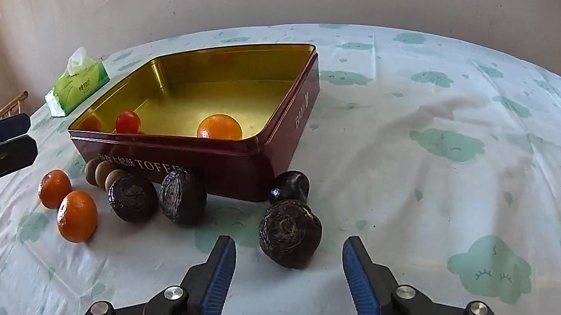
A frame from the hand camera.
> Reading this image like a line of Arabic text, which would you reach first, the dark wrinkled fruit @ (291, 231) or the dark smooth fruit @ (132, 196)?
The dark wrinkled fruit.
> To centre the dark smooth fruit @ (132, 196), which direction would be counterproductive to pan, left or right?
Right.
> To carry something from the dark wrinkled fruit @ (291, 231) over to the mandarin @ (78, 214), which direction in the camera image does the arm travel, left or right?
Left.
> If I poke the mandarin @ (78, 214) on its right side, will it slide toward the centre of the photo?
No.
